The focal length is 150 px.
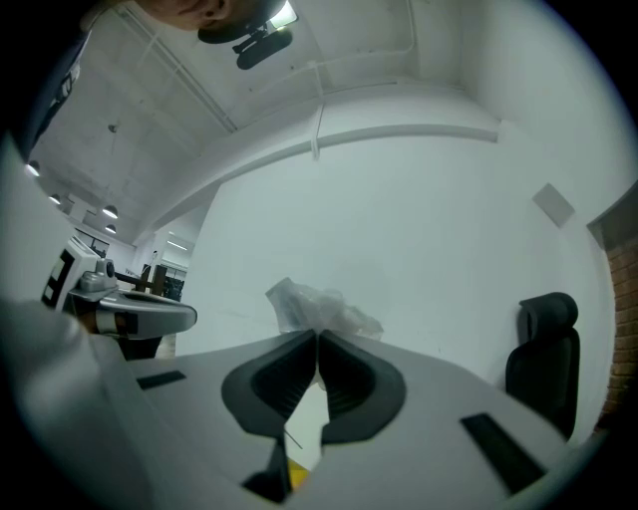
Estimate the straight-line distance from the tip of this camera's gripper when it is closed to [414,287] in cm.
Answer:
48.2

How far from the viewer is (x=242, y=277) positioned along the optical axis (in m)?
0.732

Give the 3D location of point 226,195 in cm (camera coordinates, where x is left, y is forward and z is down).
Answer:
(79.0, 110.9, -50.7)

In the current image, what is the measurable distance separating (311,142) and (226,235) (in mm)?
840

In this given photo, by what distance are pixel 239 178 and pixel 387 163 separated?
3.800 feet

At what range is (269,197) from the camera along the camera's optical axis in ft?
2.854

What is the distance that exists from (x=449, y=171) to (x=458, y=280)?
0.523 meters

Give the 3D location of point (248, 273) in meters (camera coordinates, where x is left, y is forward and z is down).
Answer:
(0.365, 0.727, 0.093)

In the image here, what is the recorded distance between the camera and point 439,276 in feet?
1.430

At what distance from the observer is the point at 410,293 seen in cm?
45.5

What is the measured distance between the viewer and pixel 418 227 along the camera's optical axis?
515mm

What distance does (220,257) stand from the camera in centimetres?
85.5

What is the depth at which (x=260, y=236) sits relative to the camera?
780 mm

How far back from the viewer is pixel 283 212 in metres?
0.779

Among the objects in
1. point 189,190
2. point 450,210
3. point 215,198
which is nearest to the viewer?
point 450,210

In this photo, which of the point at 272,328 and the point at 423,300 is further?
the point at 272,328

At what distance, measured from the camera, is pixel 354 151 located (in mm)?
769

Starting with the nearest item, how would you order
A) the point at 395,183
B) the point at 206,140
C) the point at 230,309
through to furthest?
1. the point at 395,183
2. the point at 230,309
3. the point at 206,140

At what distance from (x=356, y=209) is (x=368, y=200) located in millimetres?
69

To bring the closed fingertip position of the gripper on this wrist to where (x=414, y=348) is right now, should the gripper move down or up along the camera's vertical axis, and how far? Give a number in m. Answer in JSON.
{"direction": "down", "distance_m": 0.245}

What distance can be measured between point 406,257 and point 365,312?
0.800 ft

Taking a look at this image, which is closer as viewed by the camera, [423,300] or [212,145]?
[423,300]

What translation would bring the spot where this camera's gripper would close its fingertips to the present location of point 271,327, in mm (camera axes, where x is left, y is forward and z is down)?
(197, 478, 251)

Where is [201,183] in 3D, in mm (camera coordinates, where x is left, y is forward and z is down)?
(1384, 1399, -842)

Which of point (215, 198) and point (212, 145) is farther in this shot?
point (212, 145)

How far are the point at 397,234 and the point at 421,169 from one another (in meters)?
0.387

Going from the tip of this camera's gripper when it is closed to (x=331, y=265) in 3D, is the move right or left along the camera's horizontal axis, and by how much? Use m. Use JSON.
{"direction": "right", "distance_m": 0.052}
